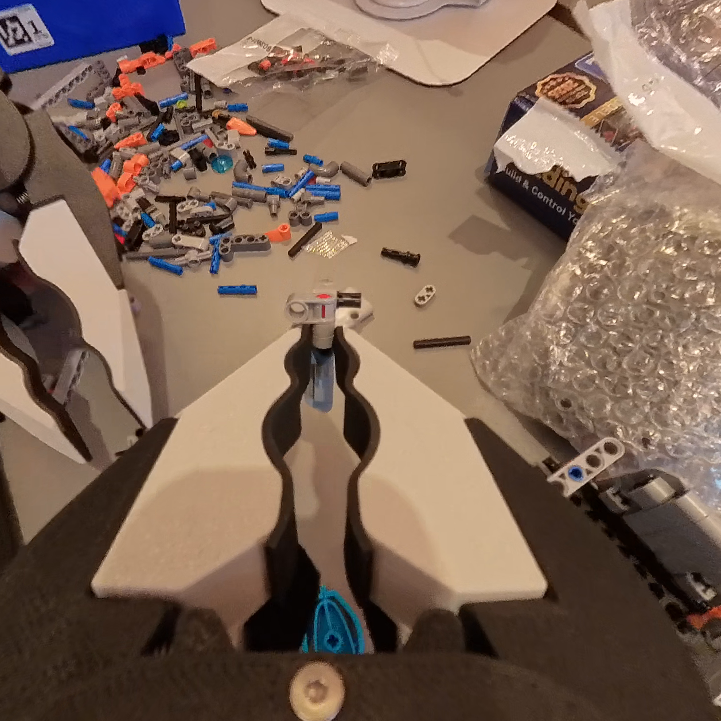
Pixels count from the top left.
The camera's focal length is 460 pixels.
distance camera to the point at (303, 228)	12.1 in
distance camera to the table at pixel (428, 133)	13.6 in
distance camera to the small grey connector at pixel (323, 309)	5.5 in
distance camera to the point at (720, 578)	6.2 in
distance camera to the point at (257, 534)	2.7 in
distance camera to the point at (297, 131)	13.8 in
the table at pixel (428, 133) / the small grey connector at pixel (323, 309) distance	10.3 in
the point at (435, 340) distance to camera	10.3 in
